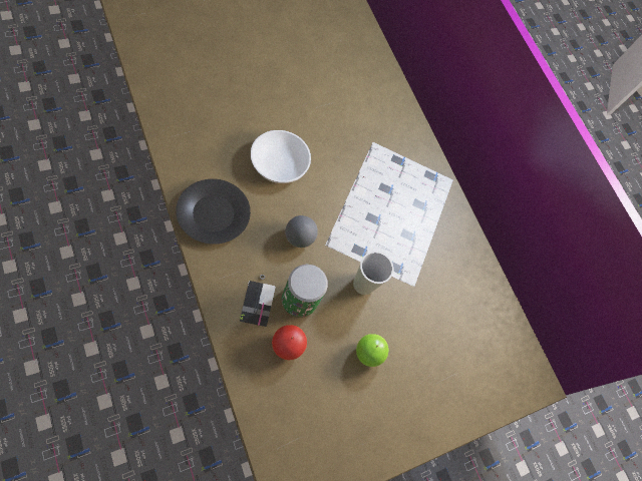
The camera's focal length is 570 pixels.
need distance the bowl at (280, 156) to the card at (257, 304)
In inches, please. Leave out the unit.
13.5

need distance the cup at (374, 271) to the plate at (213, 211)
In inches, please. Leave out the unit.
14.0

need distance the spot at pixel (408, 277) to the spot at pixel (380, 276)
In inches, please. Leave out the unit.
3.5

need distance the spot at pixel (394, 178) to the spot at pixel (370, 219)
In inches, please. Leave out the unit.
5.0

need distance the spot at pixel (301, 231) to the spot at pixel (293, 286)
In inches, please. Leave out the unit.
5.6

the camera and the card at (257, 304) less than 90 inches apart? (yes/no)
yes

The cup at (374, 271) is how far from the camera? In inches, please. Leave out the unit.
46.4

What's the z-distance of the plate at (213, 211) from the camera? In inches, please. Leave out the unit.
47.1

